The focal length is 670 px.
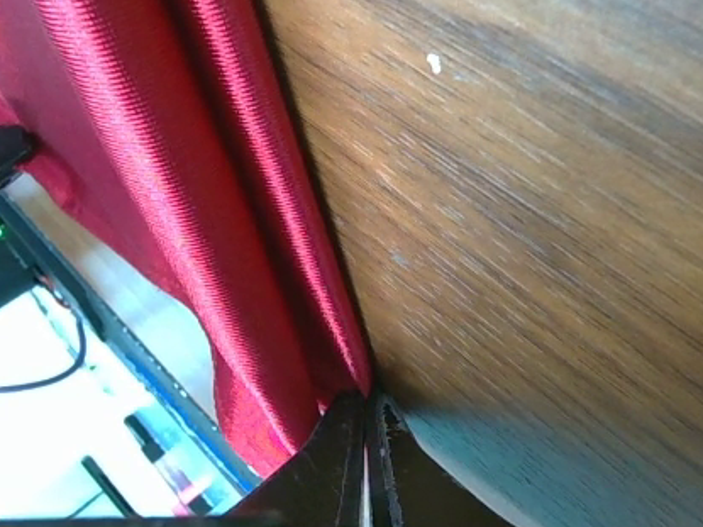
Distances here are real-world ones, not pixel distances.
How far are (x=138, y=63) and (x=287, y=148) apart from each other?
0.079 feet

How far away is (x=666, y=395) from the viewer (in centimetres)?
7.4

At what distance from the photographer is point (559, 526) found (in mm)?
116

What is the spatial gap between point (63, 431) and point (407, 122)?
2.625 metres

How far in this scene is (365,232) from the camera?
4.25 inches

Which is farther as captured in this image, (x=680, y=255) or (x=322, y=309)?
(x=322, y=309)

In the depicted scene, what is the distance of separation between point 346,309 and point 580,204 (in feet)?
0.207

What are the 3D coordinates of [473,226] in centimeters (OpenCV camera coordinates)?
(1.5, -0.5, 8.5)

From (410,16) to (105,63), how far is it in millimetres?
50

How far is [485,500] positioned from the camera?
136 mm

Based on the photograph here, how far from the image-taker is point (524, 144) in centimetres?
7.0

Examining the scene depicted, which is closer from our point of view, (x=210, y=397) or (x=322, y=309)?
(x=322, y=309)

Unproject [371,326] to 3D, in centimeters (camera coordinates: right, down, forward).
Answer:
(0.4, 1.2, 12.8)

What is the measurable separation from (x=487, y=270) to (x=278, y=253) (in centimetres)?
4.6

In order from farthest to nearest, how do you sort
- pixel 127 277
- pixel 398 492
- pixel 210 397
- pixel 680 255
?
1. pixel 210 397
2. pixel 127 277
3. pixel 398 492
4. pixel 680 255

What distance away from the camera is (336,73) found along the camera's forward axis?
0.290ft

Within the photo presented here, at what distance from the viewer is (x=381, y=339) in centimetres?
12.8

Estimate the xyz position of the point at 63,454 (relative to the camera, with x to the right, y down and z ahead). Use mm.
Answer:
(-1059, 704, 2420)

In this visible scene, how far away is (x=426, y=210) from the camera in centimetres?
9.1

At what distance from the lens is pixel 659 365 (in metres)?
0.073

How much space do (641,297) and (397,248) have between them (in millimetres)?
42

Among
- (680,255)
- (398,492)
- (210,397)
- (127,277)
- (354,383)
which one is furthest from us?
(210,397)

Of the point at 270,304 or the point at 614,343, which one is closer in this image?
the point at 614,343
